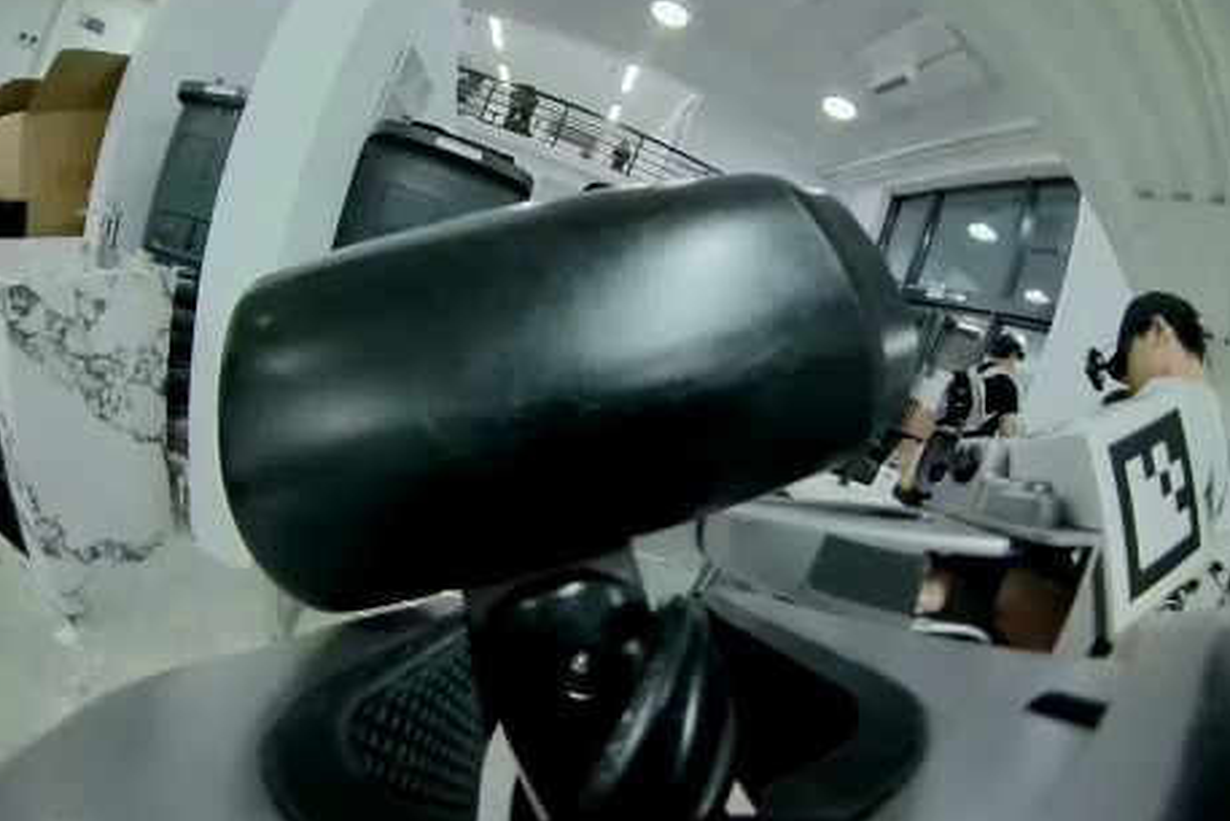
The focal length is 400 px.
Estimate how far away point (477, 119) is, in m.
5.539
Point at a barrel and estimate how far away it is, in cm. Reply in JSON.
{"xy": [547, 380], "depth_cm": 7.6}
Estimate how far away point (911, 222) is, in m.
5.439
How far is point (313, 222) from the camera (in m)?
0.838
